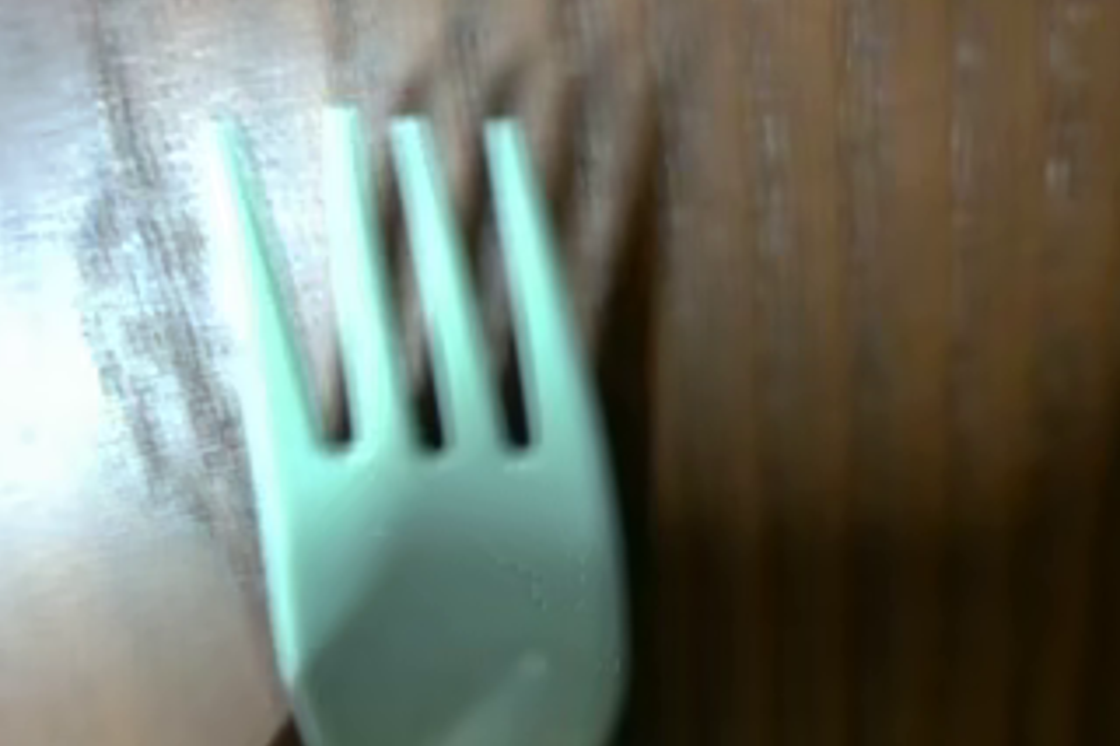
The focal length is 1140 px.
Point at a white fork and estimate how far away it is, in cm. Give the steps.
Position in the image: (435, 548)
Opposite edges: (274, 639), (620, 587)
Size in pixels = sqrt((620 - 274)^2 + (639 - 587)^2) = 350 px
Actual size ≈ 2.6 cm
Distance from the camera = focal length * actual size / size in pixels = 1140 * 2.6 / 350 = 8.5 cm
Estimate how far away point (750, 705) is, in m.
0.089
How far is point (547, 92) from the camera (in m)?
0.073
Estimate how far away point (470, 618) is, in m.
0.081
